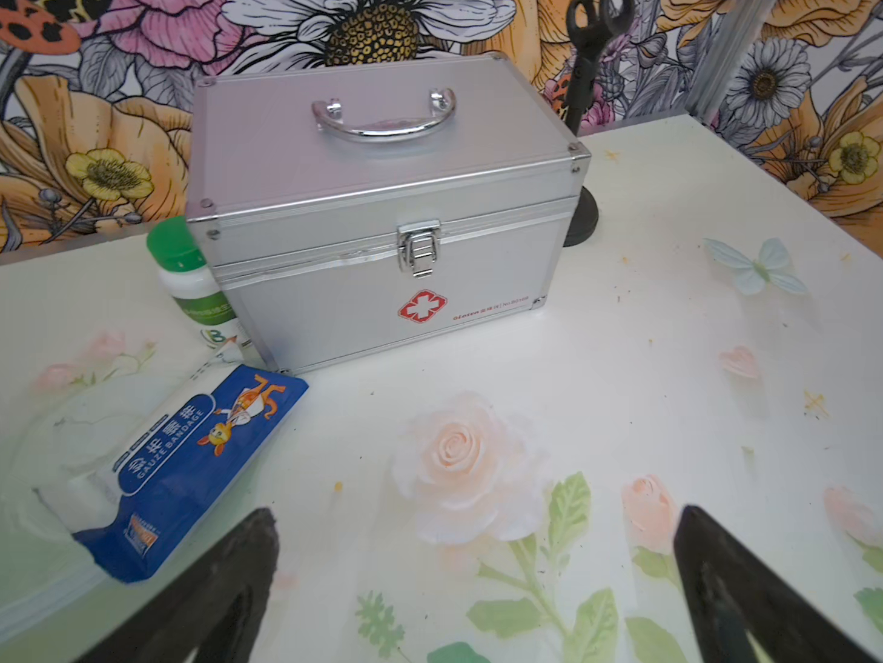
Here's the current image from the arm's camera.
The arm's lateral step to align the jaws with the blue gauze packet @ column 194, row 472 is seven inches left.
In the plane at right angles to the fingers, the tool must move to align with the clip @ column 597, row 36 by four inches right and five inches up.
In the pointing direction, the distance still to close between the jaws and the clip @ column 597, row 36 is thirteen inches.
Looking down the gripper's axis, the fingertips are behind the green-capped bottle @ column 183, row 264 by eight inches.
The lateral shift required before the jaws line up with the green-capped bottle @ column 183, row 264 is eight inches left.
